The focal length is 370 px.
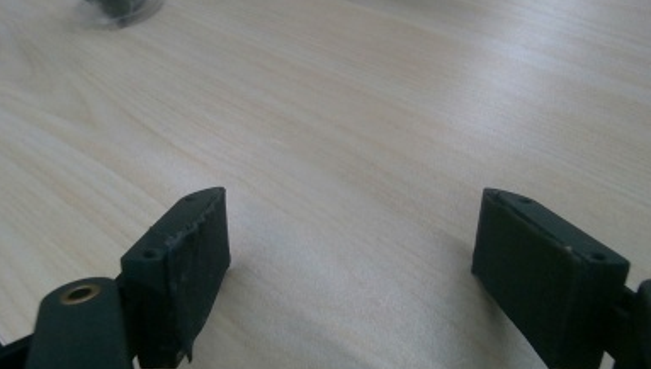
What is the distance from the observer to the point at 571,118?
0.458 feet

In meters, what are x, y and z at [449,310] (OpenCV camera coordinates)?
(0.033, 0.033, 0.099)

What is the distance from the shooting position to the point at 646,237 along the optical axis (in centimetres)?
11.1

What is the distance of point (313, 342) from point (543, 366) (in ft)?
0.185

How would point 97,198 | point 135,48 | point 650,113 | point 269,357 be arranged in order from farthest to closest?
point 135,48
point 650,113
point 97,198
point 269,357

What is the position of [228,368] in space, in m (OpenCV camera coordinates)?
(-0.024, 0.045, 0.090)

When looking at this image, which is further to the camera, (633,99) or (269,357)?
(633,99)

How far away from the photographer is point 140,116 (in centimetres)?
14.2

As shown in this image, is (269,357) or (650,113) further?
(650,113)

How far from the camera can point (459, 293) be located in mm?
101

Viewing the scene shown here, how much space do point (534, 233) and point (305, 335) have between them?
0.059m

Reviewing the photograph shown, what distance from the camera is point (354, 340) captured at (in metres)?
0.094

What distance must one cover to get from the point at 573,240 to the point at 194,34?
0.567ft

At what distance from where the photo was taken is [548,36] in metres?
0.171

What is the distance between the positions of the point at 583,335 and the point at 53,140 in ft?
0.550

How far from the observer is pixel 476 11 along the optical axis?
0.184 m

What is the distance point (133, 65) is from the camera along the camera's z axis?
0.529ft

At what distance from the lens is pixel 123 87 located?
152mm

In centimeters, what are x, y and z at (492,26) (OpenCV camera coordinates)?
(7.9, -7.5, 17.6)

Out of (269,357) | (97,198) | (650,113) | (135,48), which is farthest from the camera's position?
(135,48)

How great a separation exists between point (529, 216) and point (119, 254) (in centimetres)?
10.8

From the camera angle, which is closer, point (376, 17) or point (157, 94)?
point (157, 94)

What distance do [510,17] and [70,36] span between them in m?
0.214
